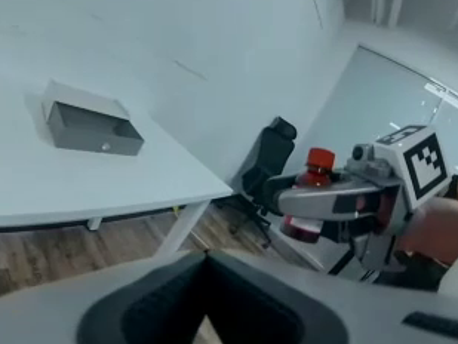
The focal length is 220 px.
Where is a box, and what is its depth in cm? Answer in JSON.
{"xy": [85, 120], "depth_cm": 60.8}
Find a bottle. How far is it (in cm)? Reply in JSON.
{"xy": [306, 229], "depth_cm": 19.5}
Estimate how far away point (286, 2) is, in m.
1.34
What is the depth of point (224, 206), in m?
2.31
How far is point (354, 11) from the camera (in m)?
2.10
